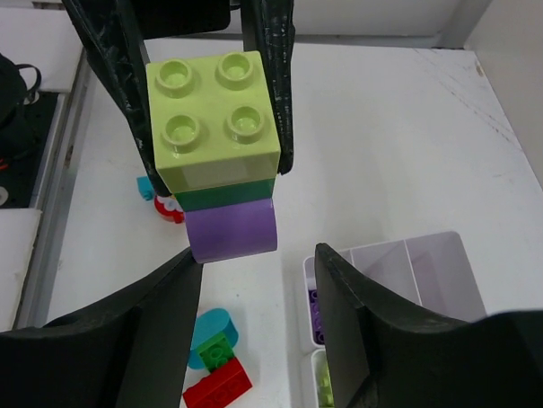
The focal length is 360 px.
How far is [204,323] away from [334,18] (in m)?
0.659

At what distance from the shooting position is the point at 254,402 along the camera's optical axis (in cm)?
37.5

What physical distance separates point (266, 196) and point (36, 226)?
0.439 metres

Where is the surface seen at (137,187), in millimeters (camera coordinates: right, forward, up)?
(-182, 482, 23)

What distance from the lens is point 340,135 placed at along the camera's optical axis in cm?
56.1

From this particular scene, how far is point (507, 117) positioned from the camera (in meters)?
0.613

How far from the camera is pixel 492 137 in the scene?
1.935 ft

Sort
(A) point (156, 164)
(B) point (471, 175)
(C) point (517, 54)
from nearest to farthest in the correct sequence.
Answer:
(A) point (156, 164)
(B) point (471, 175)
(C) point (517, 54)

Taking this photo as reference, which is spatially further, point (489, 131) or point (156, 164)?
point (489, 131)

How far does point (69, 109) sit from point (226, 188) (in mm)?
542

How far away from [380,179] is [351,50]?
28.1cm

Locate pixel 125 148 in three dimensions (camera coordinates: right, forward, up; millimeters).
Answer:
(-211, 509, 79)

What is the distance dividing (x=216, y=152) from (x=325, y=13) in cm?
74.9

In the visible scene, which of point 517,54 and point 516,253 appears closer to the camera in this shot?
point 516,253

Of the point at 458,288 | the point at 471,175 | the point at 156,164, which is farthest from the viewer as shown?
the point at 471,175

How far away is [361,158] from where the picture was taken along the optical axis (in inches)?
21.38

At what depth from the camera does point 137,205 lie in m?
0.470

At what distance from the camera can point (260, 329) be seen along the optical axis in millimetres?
411

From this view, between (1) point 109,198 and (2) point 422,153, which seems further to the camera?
(2) point 422,153

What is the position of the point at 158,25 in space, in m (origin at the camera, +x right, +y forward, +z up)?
(-0.047, 0.146, 0.074)

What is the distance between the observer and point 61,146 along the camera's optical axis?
0.506m

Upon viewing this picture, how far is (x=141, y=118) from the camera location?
0.337 ft

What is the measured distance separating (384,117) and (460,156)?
13.6 centimetres
